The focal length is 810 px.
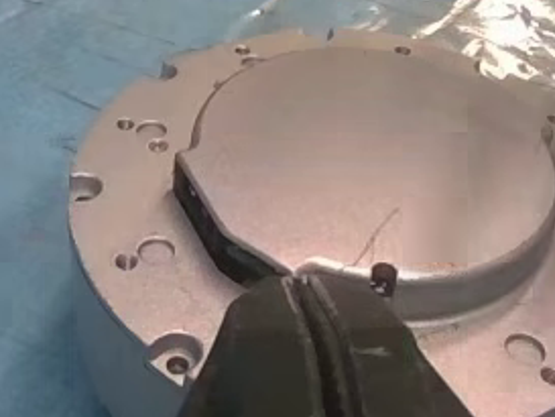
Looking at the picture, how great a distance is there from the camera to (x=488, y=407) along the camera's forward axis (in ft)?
0.342

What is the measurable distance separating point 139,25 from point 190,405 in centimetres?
20.2

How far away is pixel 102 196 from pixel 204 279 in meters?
0.023

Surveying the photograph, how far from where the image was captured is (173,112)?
0.465ft

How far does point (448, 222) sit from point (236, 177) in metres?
0.032

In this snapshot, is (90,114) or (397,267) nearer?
(397,267)

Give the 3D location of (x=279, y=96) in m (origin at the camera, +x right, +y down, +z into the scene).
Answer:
(0.000, -0.019, 0.139)

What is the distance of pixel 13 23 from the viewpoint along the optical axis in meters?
0.244

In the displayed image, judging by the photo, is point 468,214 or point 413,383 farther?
point 468,214

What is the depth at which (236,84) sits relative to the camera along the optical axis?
0.140 m

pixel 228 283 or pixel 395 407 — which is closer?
pixel 395 407

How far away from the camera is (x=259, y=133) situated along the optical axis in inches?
5.13

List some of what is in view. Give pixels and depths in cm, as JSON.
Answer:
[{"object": "lid", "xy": [381, 175], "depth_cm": 12.5}]

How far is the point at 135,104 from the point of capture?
142 millimetres

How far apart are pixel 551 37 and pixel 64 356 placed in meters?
0.217

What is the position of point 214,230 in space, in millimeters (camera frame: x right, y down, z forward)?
(-9, 3, 115)

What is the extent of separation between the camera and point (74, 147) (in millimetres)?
196

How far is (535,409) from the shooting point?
10.5 centimetres
